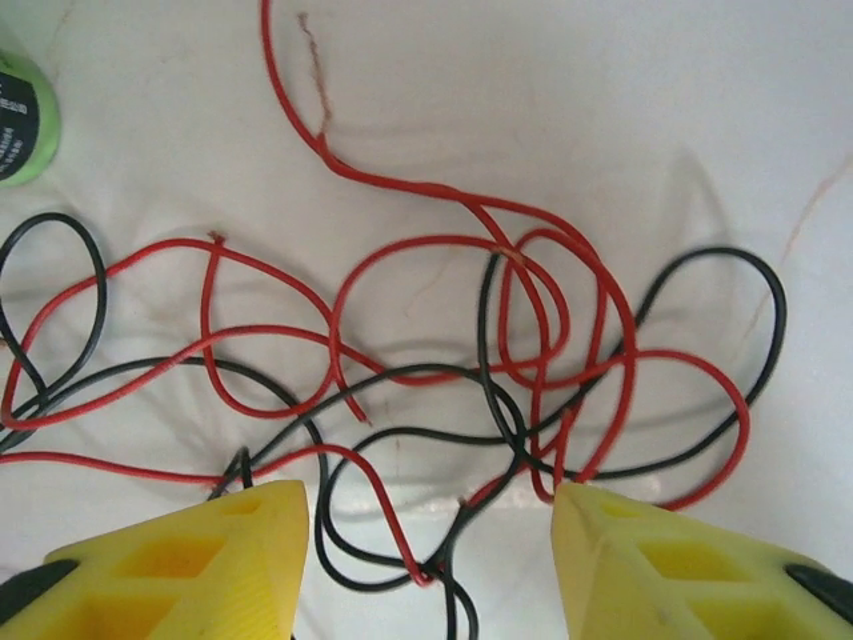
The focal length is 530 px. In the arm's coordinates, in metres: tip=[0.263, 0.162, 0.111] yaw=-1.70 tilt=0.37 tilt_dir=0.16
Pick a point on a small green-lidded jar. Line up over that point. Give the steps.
Small green-lidded jar: at (28, 100)
Where the gripper would land: (459, 382)
Gap right in the image ≈ -0.153 m
Gap up in the image ≈ 0.101 m
Image right, in the arm's axes = (cos(yaw), sin(yaw)) = (cos(-1.70), sin(-1.70)) = (-0.129, -0.992)
Image up, in the arm's axes = (-sin(yaw), cos(yaw)) = (0.992, -0.129)
Move = gap right × image right + gap up × image up = -0.153 × (-0.129, -0.992) + 0.101 × (0.992, -0.129) = (0.120, 0.139) m
New position = tip + move = (0.263, 0.162) + (0.120, 0.139) = (0.383, 0.301) m
Length of the move = √(0.120² + 0.139²) = 0.184 m
Lined up to begin with (within 0.02 m)? 0.184 ≥ 0.02, so no
